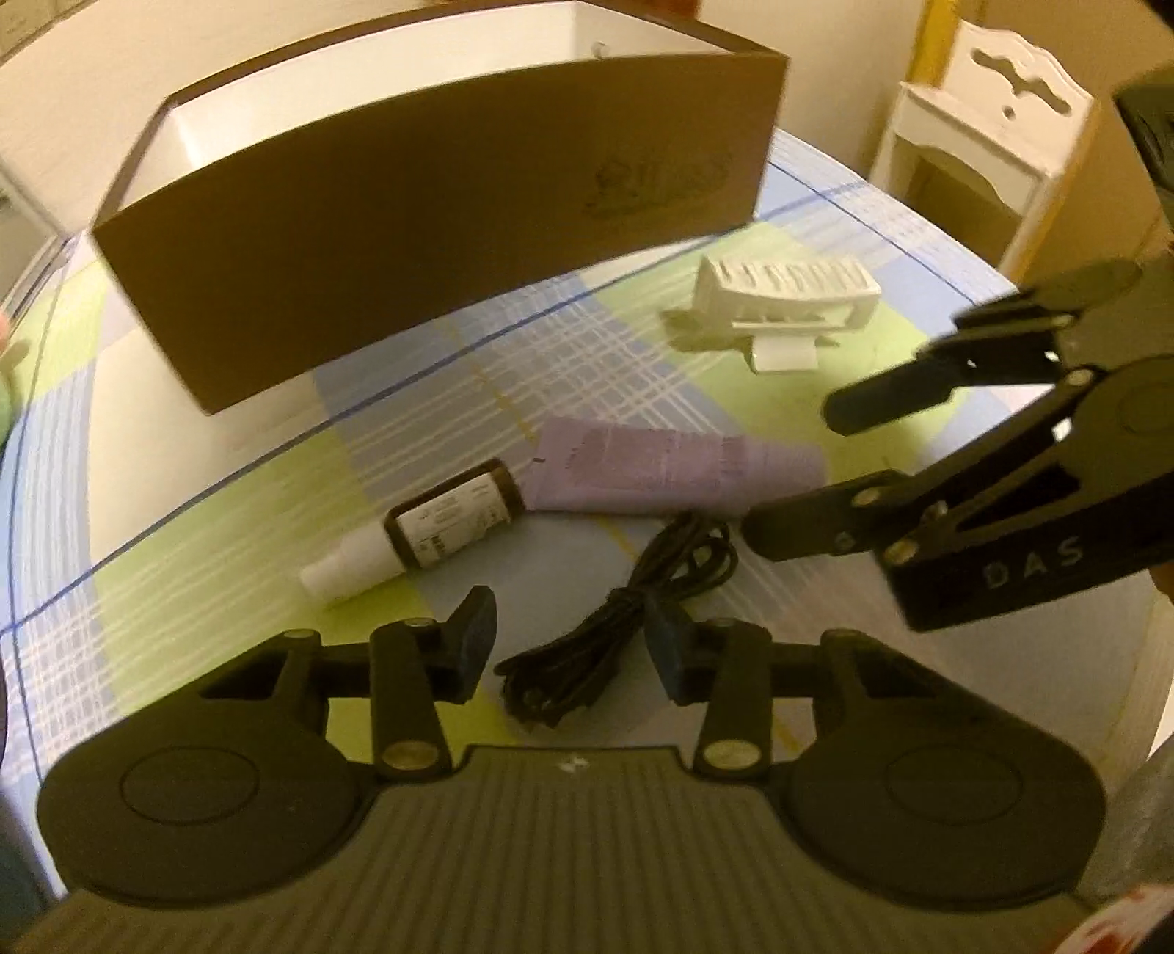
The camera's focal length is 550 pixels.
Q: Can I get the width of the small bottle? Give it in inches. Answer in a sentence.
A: Width-wise, the small bottle comes in at 0.9in.
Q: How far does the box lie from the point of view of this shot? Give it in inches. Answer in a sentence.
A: The box is at a depth of 7.2in.
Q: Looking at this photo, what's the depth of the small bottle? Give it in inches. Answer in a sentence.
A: Looking through the camera, the small bottle is about 7.2in away.
